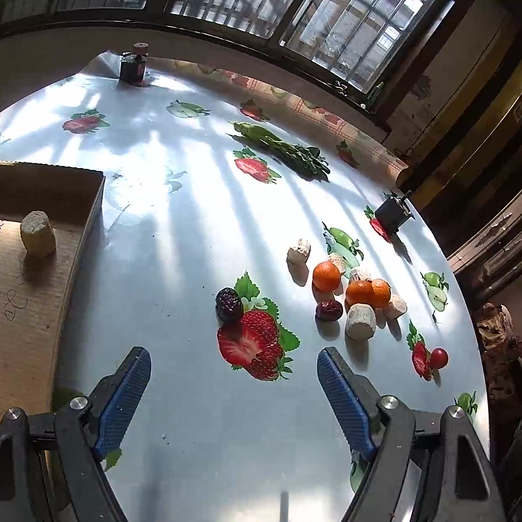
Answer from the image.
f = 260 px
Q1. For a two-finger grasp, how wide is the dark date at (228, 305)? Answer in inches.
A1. 0.8 in

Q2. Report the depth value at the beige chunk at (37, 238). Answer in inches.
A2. 5.6 in

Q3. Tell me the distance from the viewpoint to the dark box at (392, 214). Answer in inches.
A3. 15.9 in

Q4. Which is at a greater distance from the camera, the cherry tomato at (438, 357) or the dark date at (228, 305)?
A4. the cherry tomato

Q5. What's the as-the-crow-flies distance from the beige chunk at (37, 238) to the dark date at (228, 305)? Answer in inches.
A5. 6.1 in

